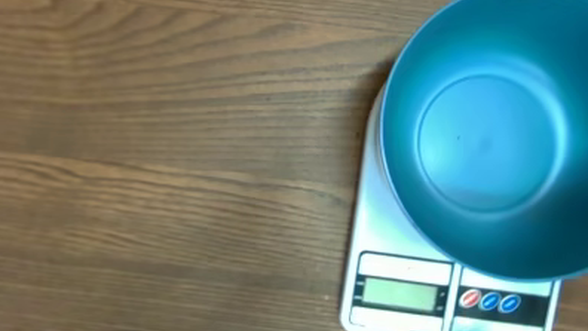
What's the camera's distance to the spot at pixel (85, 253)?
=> 0.36 m.
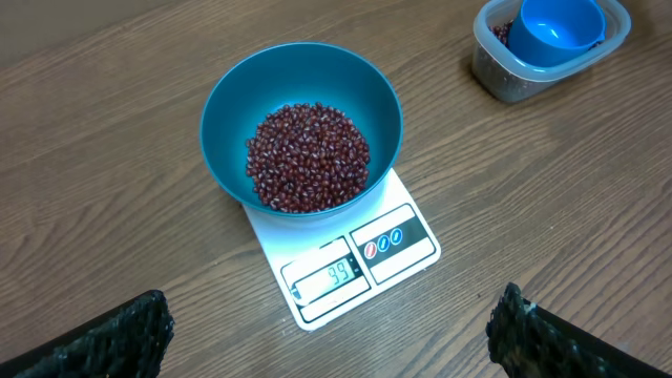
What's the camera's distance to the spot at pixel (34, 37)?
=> 0.46 m.
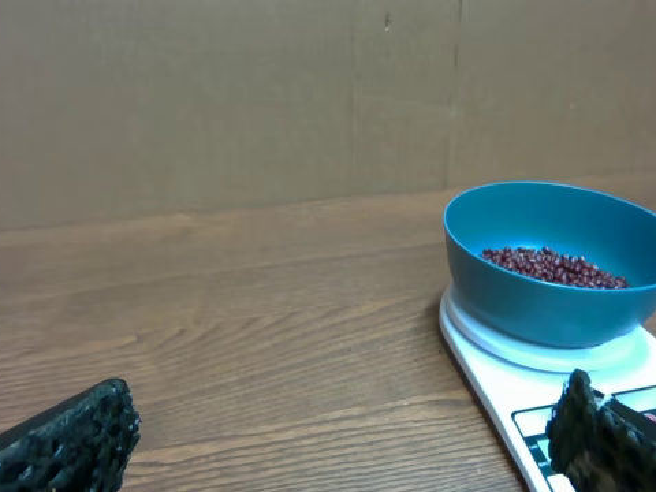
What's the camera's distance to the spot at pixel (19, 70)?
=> 0.51 m.
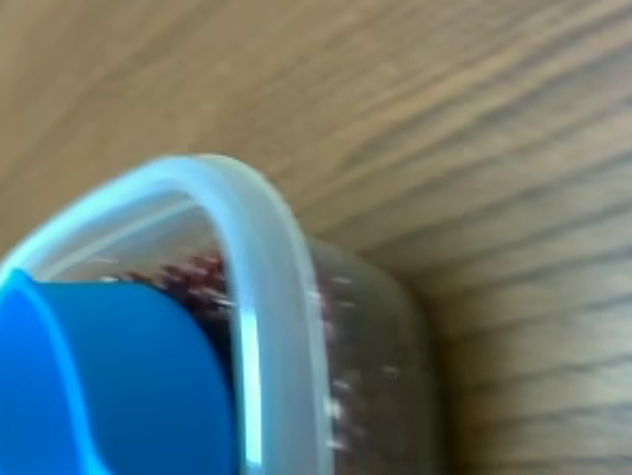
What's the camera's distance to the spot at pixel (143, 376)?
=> 0.15 m.
